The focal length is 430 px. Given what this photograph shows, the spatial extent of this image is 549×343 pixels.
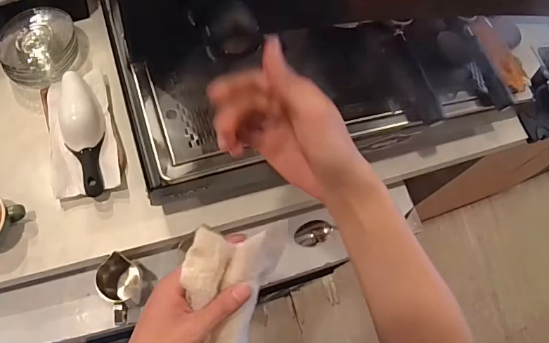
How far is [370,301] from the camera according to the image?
0.380 m

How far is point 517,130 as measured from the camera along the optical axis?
862mm

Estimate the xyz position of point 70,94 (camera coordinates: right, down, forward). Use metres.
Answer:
(-0.320, -0.130, 0.631)

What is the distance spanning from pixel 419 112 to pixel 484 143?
0.319 m

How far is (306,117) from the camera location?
33.2 cm

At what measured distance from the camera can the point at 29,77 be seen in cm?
67.6

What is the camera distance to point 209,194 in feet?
2.223

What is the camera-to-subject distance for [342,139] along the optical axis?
1.141 feet

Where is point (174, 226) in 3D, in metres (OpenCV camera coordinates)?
(-0.150, 0.082, 0.634)

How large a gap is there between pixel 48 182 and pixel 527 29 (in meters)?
1.218

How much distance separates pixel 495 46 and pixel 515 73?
0.203 feet

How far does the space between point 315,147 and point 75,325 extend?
1.726ft

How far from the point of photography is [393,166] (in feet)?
2.462

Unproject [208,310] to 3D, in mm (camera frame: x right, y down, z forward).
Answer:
(-57, 124, 368)

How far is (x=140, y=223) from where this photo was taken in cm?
62.8

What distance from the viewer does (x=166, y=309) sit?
0.366 meters
